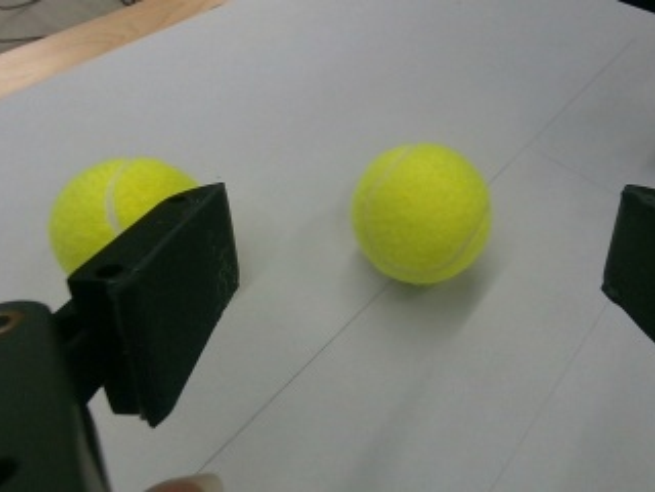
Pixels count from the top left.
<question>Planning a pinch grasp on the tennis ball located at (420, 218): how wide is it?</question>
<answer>6.2 centimeters</answer>
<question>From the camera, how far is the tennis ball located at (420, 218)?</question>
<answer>18.5 centimeters</answer>
